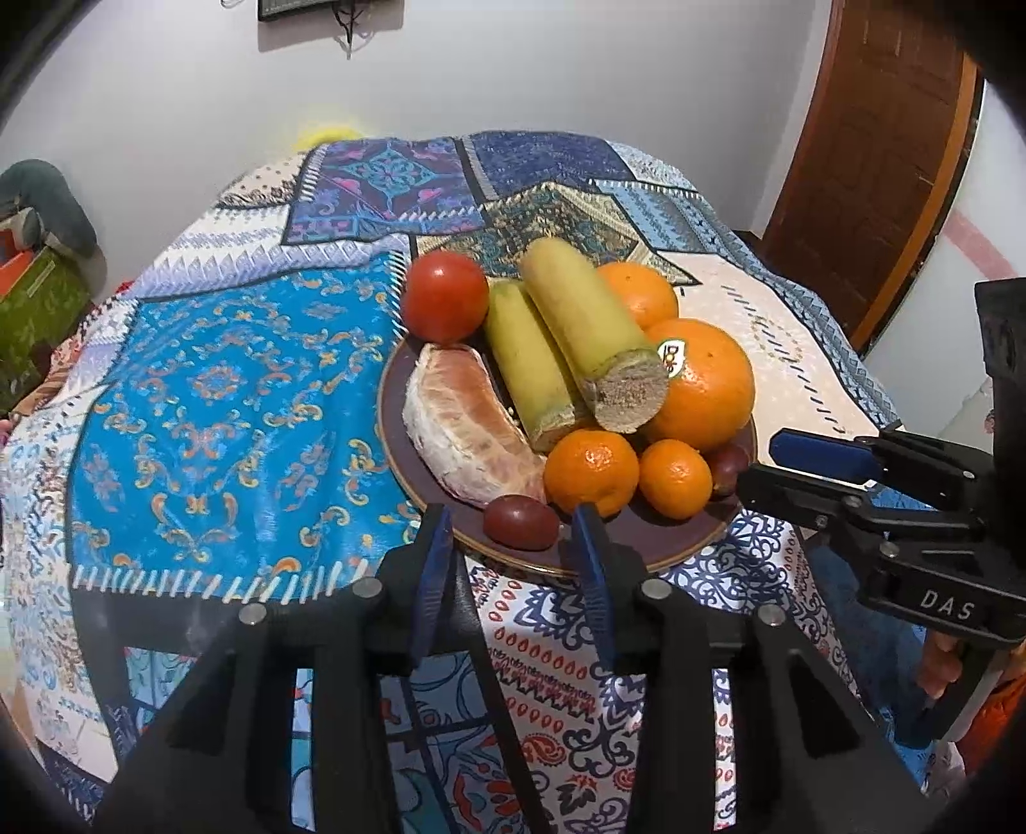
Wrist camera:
<question>Suppose the sticker at (671, 351) gets flicked horizontally so it leaves the picture as soon as possible. Does it go right or left?
Options: right | left</question>
<answer>right</answer>
<question>To decrease the gap between the tomato at (443, 305) and the sticker at (671, 351) by moving only the tomato at (443, 305), do I sweep it left or right in the image?
Options: left | right</question>
<answer>right</answer>
